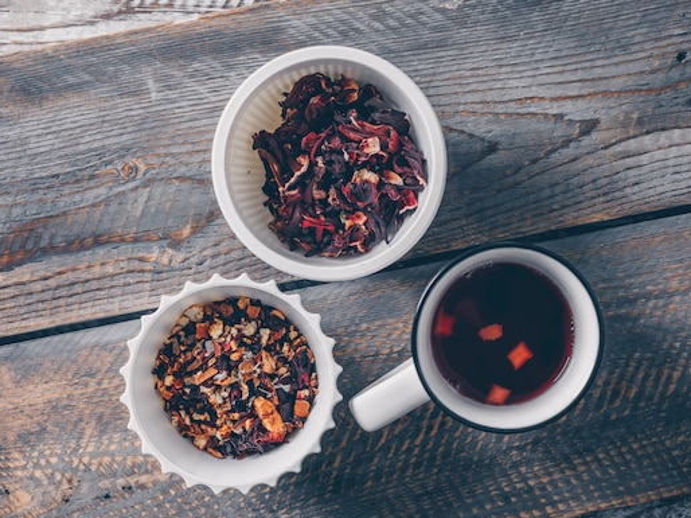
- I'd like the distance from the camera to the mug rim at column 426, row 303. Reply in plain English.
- The camera's distance to the mug rim at column 426, row 303 comes out to 51.0 centimeters.
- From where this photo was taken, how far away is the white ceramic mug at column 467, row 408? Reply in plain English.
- By my estimate, the white ceramic mug at column 467, row 408 is 51.8 centimeters from the camera.
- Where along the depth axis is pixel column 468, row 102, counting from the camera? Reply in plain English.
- Pixel column 468, row 102 appears at a camera distance of 56.5 centimeters.
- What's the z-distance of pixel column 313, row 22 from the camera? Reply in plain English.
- Pixel column 313, row 22 has a depth from the camera of 56.4 centimeters.
